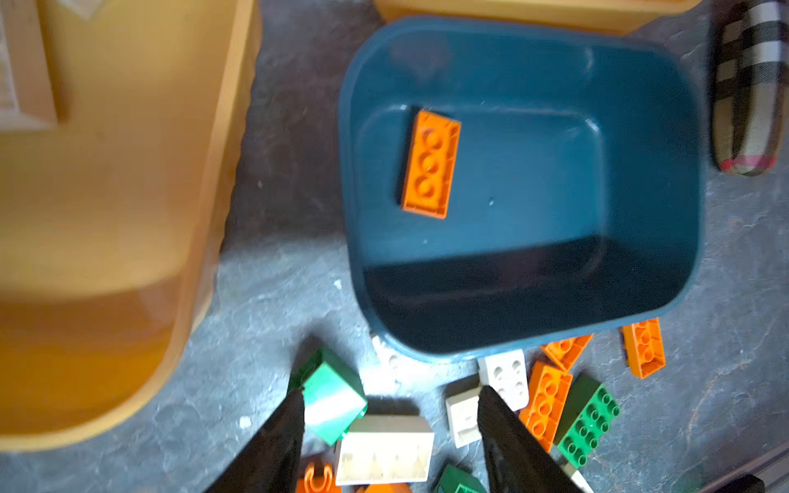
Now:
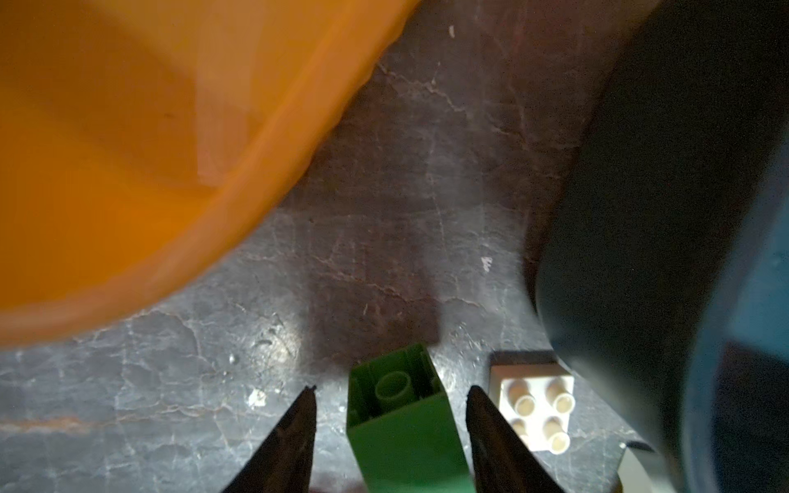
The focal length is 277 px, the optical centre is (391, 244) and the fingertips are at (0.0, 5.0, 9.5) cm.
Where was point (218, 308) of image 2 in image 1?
[200, 385]
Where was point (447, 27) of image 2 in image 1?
[256, 183]
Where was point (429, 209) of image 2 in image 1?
[292, 274]
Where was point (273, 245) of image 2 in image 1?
[215, 336]
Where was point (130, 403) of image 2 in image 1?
[173, 464]
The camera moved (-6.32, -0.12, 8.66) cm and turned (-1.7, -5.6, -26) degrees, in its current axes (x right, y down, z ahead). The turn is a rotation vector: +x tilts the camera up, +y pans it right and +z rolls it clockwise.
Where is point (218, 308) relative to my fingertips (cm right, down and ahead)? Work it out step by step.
In image 1: (200, 385)
Lens distortion: small, but non-square pixels can throw off triangulation
Estimated depth: about 10.2 cm
Right of the camera: about -6.4 cm
Down from the camera: about 2.2 cm
Offset = (right, down, depth) - fingertips = (-6.4, 2.2, 10.2) - (0.0, 5.0, 9.5) = (-6.4, -2.8, 0.7) cm
If I closed now, would that point be between the fingertips? no
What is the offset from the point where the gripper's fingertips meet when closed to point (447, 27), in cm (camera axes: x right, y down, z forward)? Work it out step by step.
In image 1: (256, 183)
Lens distortion: small
Without the rotation = (256, 183) rotated by (1.7, 5.6, 26) degrees = (327, 131)
Shift in x = 327 - 447 = -120 px
Pixels from centre = 327 - 391 = -64 px
Depth = (focal length * move right - pixels from centre * move ahead) / shift = (277 * (-6.32) - (-64) * 8.66) / (-120) = (-1750.64 - (-554.24)) / (-120) = -1196.4 / (-120) = 10.0 cm
Right of the camera: about 2.0 cm
Down from the camera: about -7.4 cm
Offset = (right, down, depth) - fingertips = (2.0, -7.4, 10.0) - (0.0, 5.0, 9.5) = (2.0, -12.4, 0.5) cm
If I closed now, would that point be between the fingertips? no
